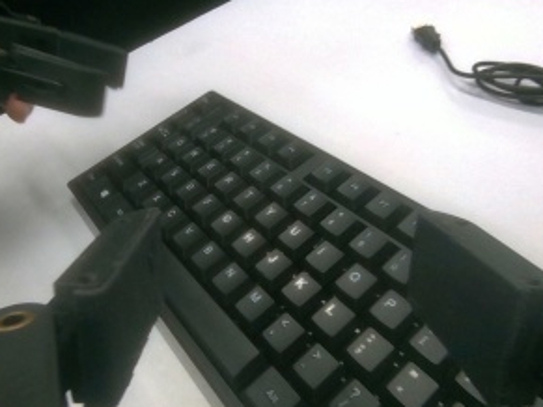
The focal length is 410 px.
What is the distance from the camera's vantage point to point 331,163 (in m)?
0.226

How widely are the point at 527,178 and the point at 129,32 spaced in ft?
1.424

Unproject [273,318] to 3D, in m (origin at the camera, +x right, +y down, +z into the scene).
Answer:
(0.001, 0.050, 0.175)

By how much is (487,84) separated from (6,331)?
30.5cm

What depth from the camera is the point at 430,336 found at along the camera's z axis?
0.155 metres

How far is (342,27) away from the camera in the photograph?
387 mm

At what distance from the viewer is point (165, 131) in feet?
0.924

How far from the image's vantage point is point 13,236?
0.263 metres

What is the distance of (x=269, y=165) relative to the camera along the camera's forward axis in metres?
0.235

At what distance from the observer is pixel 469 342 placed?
0.080 meters

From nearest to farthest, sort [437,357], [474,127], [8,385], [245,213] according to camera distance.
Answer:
[8,385]
[437,357]
[245,213]
[474,127]

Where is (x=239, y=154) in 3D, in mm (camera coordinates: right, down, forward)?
(-20, -30, 247)

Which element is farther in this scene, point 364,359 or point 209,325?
point 209,325

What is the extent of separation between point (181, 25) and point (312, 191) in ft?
1.233

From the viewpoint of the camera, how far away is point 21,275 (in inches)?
9.38

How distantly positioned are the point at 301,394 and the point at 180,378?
0.060m

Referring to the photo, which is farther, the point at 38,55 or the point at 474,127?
the point at 474,127

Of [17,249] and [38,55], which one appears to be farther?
[17,249]

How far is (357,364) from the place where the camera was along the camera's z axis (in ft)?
0.502

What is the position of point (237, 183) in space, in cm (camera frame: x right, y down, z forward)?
(-1.9, -1.1, 23.1)

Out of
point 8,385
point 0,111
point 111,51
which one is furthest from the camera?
point 0,111

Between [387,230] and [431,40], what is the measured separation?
8.03 inches

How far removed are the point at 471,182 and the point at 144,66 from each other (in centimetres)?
31.8
